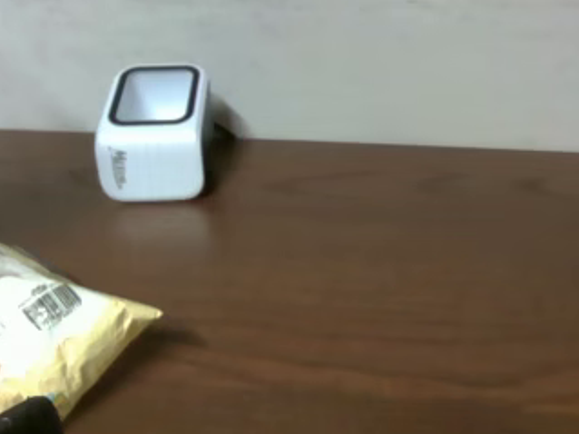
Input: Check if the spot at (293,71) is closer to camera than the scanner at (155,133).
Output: No.
